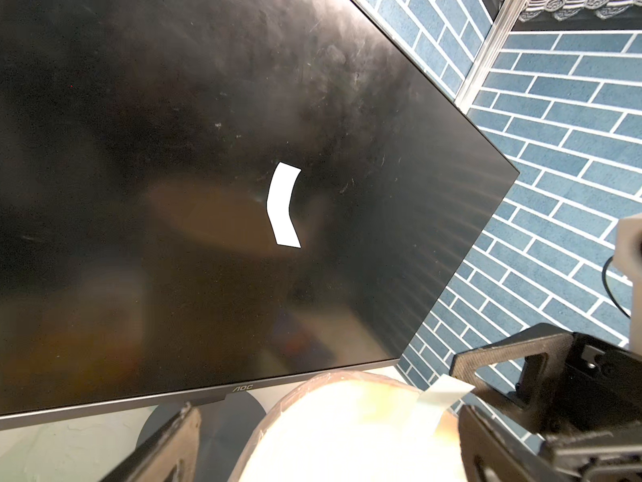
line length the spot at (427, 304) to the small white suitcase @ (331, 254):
Not visible
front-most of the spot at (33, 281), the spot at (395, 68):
The spot at (33, 281)
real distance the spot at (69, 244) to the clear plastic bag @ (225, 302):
Not in view
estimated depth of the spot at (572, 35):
55.1 centimeters
